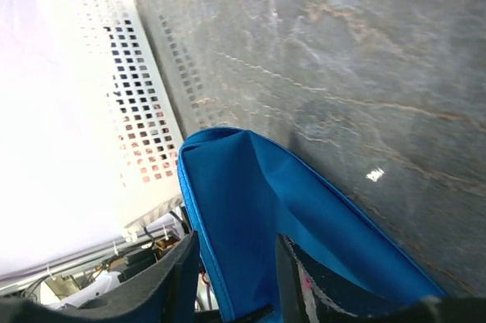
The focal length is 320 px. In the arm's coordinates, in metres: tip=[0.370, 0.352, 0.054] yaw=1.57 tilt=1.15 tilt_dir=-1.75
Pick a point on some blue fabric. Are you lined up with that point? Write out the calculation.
Blue fabric: pixel (249, 192)
Where the gripper would land if lowered vertically: (294, 221)
Error right in the picture: about -0.024 m
Error up in the picture: about 0.005 m
Picture right, in the arm's axes = (cos(yaw), sin(yaw)) = (cos(1.57), sin(1.57)) = (0.001, 1.000)
Picture up, in the arm's axes = (-sin(yaw), cos(yaw)) = (-1.000, 0.001)
Move = error right * picture right + error up * picture up = -0.024 * (0.001, 1.000) + 0.005 * (-1.000, 0.001) = (-0.005, -0.024) m
New position = tip + move = (0.370, 0.352) + (-0.005, -0.024) = (0.365, 0.328) m
Length of the move = sqrt((-0.005)^2 + (-0.024)^2) = 0.025 m
Lined up (within 0.02 m)? 0.025 >= 0.02, so no
